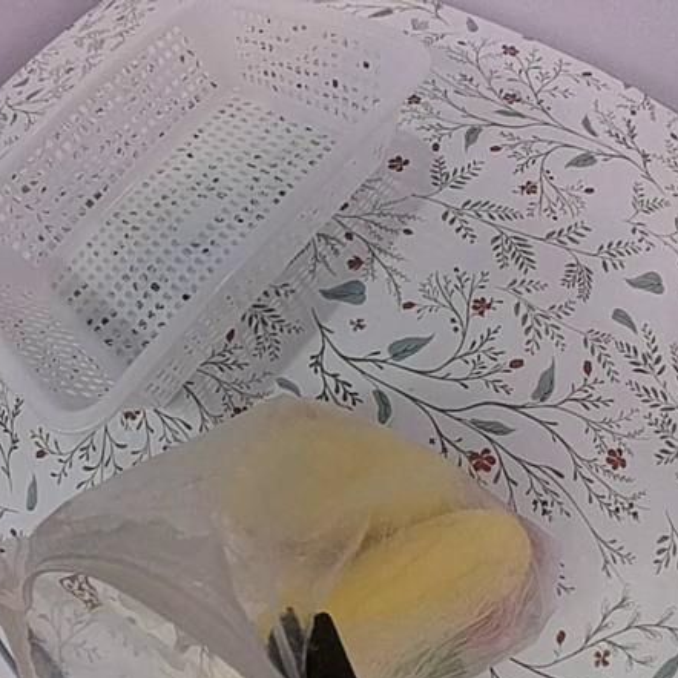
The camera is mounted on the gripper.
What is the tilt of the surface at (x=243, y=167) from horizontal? 0°
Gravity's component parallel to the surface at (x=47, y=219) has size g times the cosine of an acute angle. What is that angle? 1°
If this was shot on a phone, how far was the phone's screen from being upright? 66°
